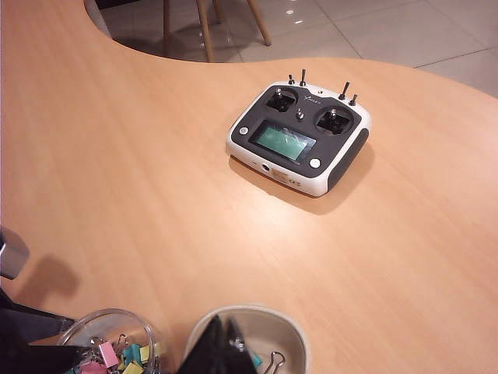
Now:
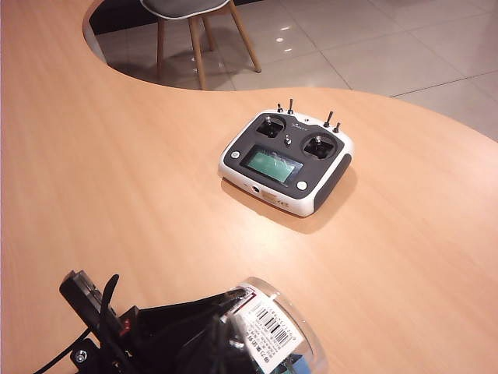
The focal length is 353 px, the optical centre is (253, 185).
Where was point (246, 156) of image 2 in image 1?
[255, 132]
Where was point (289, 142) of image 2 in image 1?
[301, 116]
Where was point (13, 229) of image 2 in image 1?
[16, 210]
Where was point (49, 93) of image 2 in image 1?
[50, 68]
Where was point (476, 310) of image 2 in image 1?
out of view
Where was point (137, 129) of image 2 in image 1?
[141, 105]
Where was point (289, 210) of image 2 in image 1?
[301, 190]
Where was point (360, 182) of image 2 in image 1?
[378, 159]
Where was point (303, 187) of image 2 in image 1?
[317, 165]
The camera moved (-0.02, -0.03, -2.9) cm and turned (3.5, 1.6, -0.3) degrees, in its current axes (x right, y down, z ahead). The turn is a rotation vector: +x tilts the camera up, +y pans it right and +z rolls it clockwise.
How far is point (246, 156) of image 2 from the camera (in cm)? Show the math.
In image 1: (255, 132)
Lens distortion: small
Without the rotation = (255, 132) rotated by (-3.5, -1.6, 0.3) degrees = (245, 154)
Shift in y = 154 - 156 = -2 px, too small to triangulate
Estimated depth ≈ 53.1 cm
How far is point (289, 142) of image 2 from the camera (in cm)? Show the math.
In image 1: (301, 116)
Lens distortion: small
Without the rotation = (301, 116) rotated by (-3.5, -1.6, 0.3) degrees = (291, 139)
Shift in y = 139 - 142 = -3 px, too small to triangulate
Estimated depth ≈ 52.8 cm
